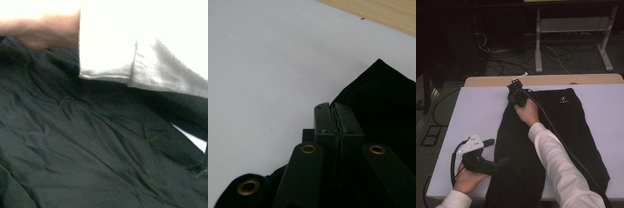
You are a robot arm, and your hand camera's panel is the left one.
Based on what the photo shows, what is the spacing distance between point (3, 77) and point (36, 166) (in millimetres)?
113

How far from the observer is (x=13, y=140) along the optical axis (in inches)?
6.91

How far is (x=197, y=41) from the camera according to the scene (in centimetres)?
18.9

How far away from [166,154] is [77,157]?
78mm

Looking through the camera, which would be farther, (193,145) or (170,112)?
(170,112)

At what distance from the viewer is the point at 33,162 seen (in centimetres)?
16.7

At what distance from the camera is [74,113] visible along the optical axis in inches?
8.69

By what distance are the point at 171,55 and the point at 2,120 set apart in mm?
146

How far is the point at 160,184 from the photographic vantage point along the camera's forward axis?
0.598ft

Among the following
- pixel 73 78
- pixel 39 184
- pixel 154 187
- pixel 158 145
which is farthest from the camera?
pixel 73 78

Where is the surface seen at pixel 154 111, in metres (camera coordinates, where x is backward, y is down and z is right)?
(-0.254, 0.008, 0.051)

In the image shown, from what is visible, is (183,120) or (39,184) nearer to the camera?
(39,184)

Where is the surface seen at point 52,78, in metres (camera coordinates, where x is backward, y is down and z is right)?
(-0.253, -0.028, -0.057)

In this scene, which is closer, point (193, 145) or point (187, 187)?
point (187, 187)

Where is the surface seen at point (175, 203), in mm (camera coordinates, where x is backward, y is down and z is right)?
(-173, 71, 50)

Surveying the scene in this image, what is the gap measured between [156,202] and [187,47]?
116 millimetres

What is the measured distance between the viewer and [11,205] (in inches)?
5.19

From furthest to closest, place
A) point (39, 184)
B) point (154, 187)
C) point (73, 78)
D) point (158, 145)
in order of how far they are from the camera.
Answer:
1. point (73, 78)
2. point (158, 145)
3. point (154, 187)
4. point (39, 184)

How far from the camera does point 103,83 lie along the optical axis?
0.863 feet

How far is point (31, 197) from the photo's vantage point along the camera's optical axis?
0.144 meters

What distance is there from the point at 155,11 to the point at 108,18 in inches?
1.41

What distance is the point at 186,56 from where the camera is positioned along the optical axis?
18.9 cm

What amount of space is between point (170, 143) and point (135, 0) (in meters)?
0.125
